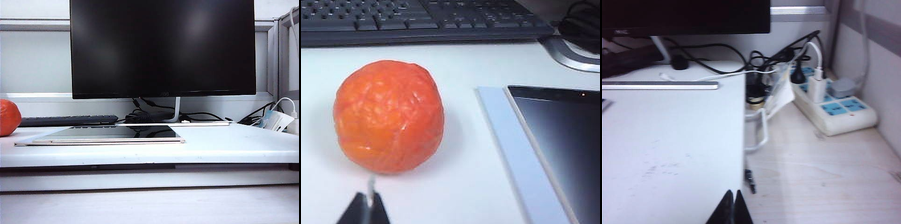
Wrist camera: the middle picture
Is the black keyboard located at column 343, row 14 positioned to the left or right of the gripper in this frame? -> left
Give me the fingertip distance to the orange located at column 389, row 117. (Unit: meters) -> about 0.12 meters
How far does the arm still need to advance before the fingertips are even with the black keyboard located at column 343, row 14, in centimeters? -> about 33 centimeters
